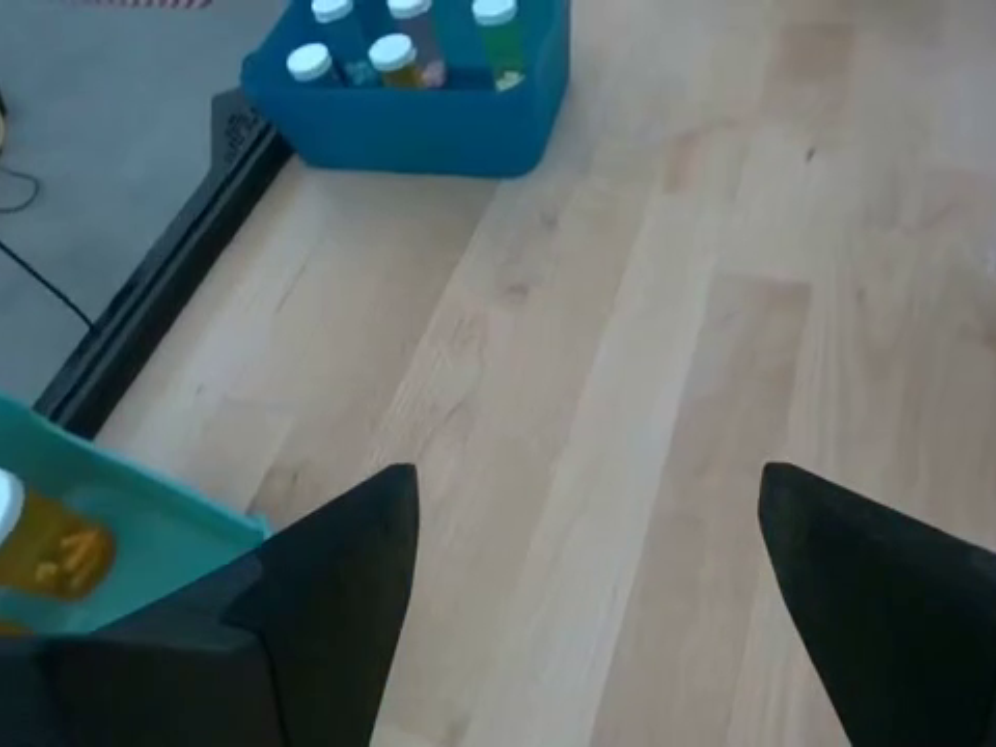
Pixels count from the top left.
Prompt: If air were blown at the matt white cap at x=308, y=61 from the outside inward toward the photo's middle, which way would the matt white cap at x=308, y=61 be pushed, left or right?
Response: right

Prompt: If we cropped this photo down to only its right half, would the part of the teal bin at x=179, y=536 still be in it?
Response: no

